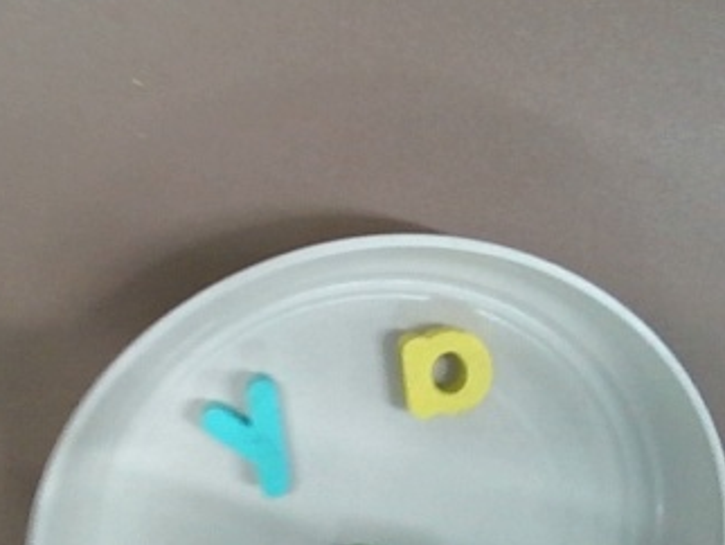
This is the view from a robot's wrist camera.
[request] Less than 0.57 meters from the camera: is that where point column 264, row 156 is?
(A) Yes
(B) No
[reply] A
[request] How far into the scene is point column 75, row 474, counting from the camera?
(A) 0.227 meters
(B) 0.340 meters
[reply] A
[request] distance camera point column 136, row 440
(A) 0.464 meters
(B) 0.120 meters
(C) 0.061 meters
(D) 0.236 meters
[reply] D
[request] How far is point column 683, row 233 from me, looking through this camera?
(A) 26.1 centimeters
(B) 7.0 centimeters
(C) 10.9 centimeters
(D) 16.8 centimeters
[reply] A
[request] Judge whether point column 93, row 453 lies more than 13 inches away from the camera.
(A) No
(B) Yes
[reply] A
